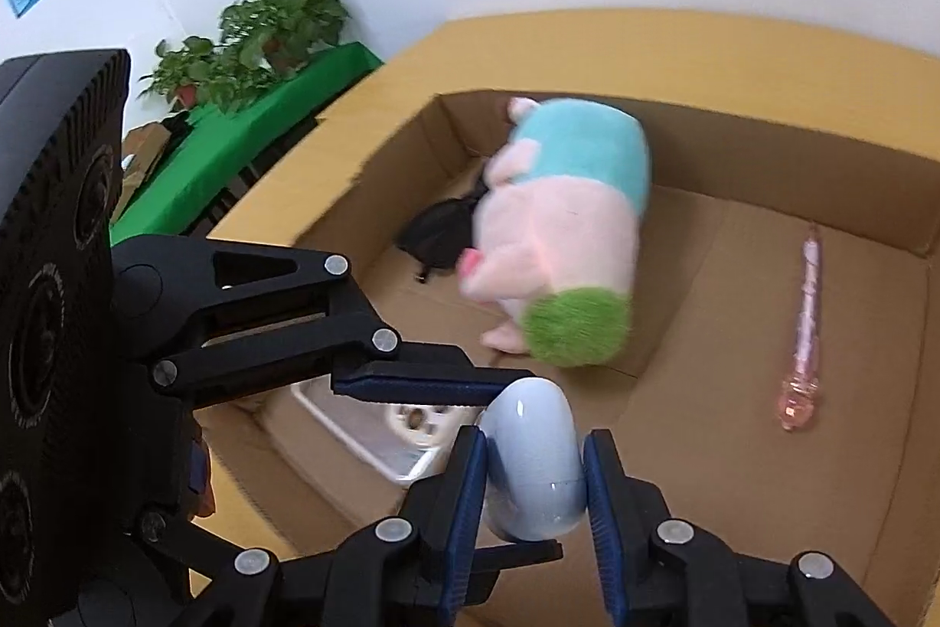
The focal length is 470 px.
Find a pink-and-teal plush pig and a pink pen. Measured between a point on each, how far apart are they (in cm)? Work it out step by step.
Pink-and-teal plush pig: at (569, 246), depth ~ 24.6 cm
Pink pen: at (807, 323), depth ~ 25.7 cm
Offset in the image plane ~ 15.6 cm
Depth offset = 25.7 - 24.6 = 1.1 cm
Distance = sqrt(offset in the image plane**2 + depth offset**2) = sqrt(15.6**2 + 1.1**2) = 15.6 cm
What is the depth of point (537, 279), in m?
0.249
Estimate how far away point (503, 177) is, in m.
0.291
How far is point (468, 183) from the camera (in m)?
0.444
